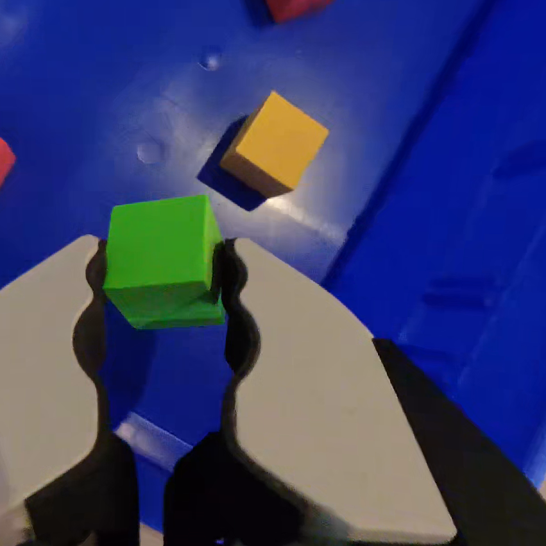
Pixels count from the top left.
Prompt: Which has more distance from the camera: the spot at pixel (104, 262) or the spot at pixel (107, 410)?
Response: The spot at pixel (104, 262).

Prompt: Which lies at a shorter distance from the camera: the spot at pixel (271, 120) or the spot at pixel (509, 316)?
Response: The spot at pixel (509, 316).

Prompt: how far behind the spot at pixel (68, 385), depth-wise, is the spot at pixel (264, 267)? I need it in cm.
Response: Around 3.9 centimeters.

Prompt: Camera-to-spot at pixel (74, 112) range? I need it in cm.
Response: Around 18.3 centimeters.

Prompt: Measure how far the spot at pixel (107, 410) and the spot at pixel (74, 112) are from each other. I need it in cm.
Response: Around 14.4 centimeters.

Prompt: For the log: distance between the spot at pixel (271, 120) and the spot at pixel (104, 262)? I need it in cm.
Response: Around 9.2 centimeters.

